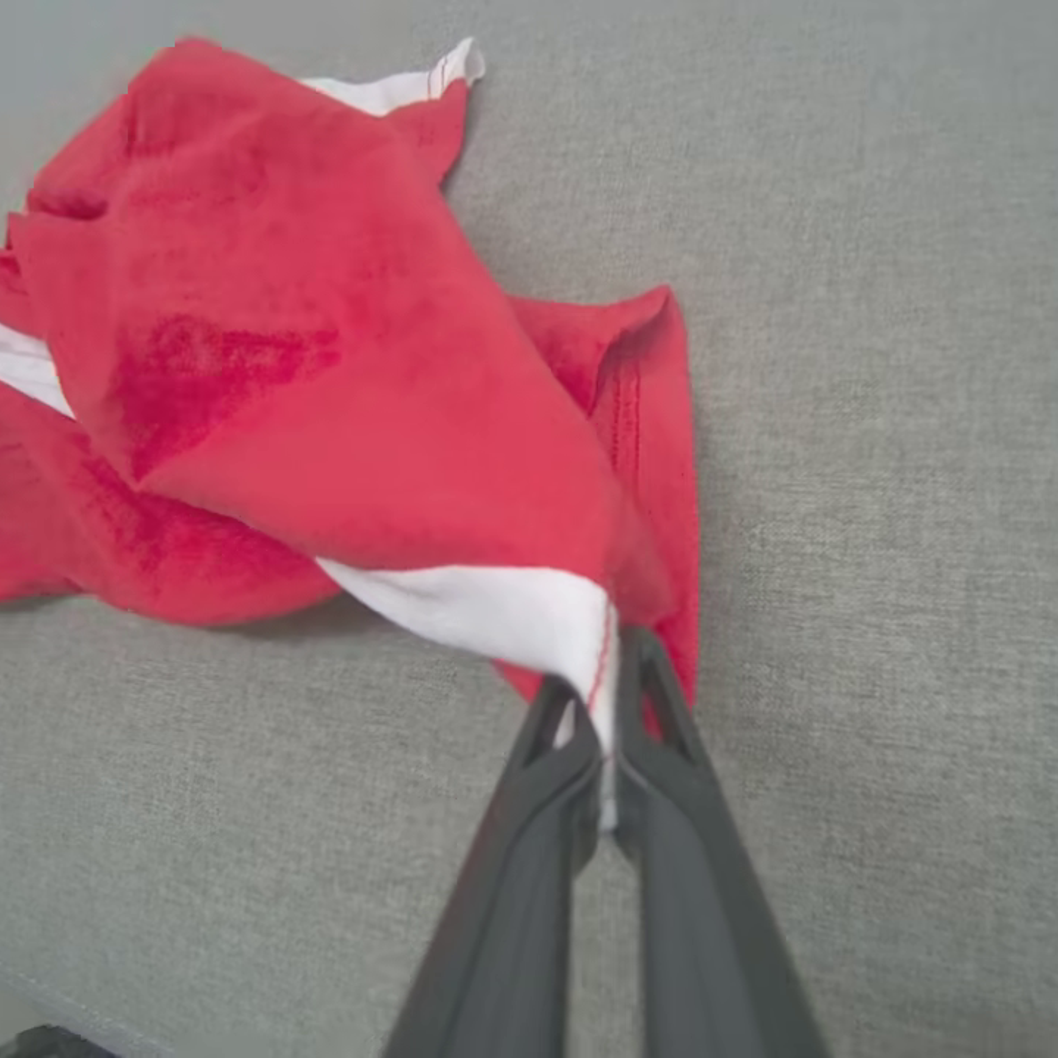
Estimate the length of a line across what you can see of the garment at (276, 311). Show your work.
True span ≈ 13.7 cm
Endpoints: (226, 623), (313, 85)
Apparent span = √((313 - 226)² + (623 - 85)²) = 545 px
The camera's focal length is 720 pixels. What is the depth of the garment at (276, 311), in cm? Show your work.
Depth = focal length · true span / apparent span = 720 · 13.7 / 545 = 18.1 cm
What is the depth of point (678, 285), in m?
0.183
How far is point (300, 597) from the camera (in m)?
0.174
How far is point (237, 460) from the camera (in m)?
0.161
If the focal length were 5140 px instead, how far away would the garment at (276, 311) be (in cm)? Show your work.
Depth = focal length · true span / apparent span = 5140 · 13.7 / 545 = 129.2 cm
